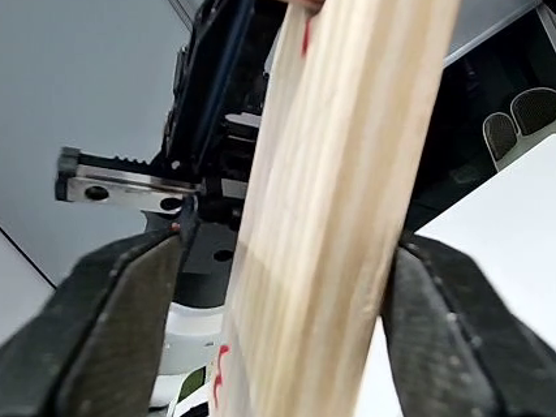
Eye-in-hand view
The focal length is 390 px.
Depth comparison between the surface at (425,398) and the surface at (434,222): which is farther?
the surface at (434,222)
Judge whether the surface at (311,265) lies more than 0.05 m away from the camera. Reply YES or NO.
YES
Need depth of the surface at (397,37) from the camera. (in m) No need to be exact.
0.07 m
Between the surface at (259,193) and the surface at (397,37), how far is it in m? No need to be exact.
0.05 m
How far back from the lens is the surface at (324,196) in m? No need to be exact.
0.07 m
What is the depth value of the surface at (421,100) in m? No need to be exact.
0.07 m
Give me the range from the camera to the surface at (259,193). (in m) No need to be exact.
0.11 m
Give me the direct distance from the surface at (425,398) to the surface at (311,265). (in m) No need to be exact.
0.03 m
